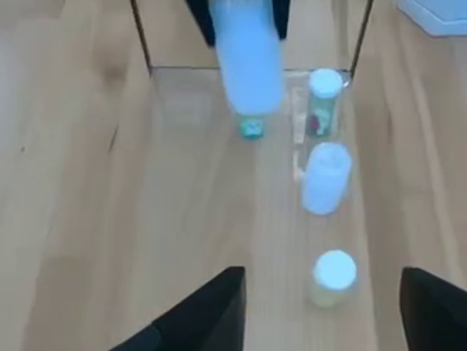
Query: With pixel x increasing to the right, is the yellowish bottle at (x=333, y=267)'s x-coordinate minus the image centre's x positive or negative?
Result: Positive.
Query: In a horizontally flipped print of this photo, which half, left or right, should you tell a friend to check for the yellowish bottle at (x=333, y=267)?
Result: Left.
